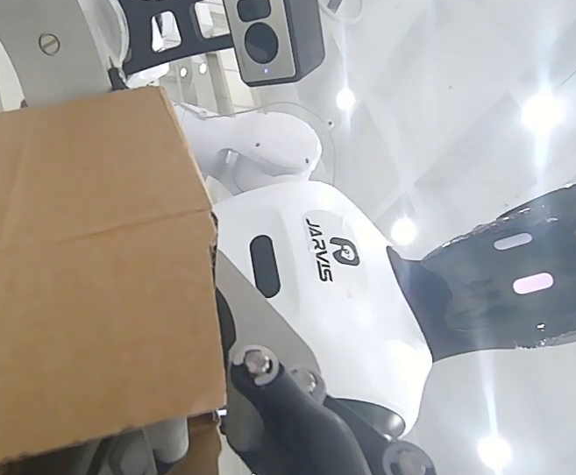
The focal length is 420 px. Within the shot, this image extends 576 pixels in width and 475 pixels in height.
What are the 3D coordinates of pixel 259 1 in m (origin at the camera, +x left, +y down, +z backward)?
(0.013, -0.106, -0.190)

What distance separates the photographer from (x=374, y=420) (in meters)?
0.408

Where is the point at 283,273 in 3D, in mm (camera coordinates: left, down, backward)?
(4, 35, -404)

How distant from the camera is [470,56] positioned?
4382mm

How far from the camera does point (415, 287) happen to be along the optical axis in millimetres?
515

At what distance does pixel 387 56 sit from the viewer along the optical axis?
5.106 meters

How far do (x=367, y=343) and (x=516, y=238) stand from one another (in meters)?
0.226

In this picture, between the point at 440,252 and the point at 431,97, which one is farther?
the point at 431,97

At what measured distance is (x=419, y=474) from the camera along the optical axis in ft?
0.246

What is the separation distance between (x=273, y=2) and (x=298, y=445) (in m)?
0.182

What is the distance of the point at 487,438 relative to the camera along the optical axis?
4.074 metres

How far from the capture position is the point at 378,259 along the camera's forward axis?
45.5 cm

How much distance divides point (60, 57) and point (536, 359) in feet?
14.277

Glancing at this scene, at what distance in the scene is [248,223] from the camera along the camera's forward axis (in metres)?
0.448

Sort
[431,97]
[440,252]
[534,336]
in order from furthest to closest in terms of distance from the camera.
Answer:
[431,97] > [440,252] > [534,336]

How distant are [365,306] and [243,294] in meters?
0.320

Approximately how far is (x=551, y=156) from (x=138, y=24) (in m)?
4.357

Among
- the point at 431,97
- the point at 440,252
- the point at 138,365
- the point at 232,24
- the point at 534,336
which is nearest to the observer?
the point at 138,365

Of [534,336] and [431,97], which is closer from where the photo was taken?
[534,336]

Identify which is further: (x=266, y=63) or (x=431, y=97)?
(x=431, y=97)

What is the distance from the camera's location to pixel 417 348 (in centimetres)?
47.1

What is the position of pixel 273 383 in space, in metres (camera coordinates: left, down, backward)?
(0.003, 0.029, -0.085)

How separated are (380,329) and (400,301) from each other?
50mm
